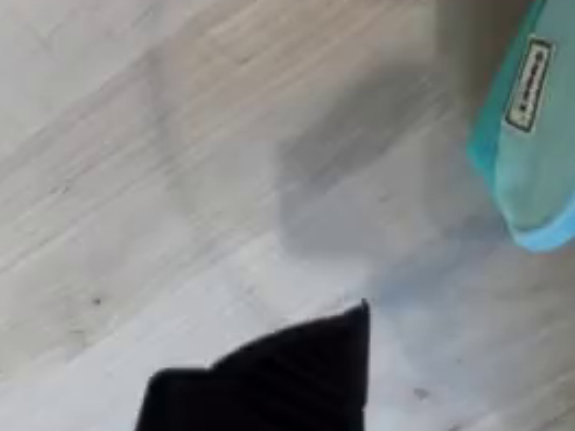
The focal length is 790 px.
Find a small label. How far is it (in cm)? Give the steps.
Location: (525, 96)
Opposite edges: (517, 129), (543, 39)
Apparent size = √((543 − 517)² + (129 − 39)²) = 94 px
Actual size ≈ 3.5 cm
Distance = focal length × actual size ÷ apparent size = 790 × 3.5 ÷ 94 = 29.4 cm
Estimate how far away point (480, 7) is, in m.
0.337
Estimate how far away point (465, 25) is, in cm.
33.9
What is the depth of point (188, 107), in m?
0.353
